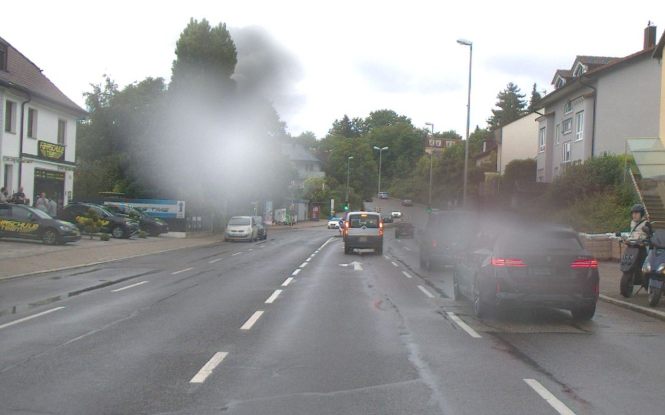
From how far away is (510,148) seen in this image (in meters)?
71.8

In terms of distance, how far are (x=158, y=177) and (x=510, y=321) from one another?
4426 centimetres

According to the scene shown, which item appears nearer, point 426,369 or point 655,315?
point 426,369

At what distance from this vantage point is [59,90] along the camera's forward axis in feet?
167

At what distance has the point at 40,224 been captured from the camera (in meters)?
33.9

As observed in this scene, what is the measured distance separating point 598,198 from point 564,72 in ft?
68.7

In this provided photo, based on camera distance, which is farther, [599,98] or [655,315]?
[599,98]

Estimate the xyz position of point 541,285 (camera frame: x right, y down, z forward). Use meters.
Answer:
(3.09, 1.09, 12.46)

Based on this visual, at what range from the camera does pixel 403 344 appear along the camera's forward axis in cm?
1046

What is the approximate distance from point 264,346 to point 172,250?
2907cm

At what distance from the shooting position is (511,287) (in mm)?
12540

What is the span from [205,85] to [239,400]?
199 ft

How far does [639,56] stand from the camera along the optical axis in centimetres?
4786

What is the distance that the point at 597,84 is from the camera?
4832cm

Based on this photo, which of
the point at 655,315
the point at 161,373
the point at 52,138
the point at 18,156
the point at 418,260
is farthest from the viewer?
the point at 52,138

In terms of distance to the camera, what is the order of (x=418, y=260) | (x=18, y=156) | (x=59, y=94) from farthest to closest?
(x=59, y=94)
(x=18, y=156)
(x=418, y=260)

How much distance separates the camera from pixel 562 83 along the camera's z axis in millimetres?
57267

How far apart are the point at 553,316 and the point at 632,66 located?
39456 mm

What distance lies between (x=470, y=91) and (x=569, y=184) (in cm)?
752

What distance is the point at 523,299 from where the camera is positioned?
41.0 ft

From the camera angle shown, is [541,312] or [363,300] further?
[363,300]

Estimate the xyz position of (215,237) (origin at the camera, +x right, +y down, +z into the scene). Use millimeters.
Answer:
(-7723, 1892, 56836)

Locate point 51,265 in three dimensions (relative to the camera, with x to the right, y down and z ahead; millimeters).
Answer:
(-8066, 1600, 24833)
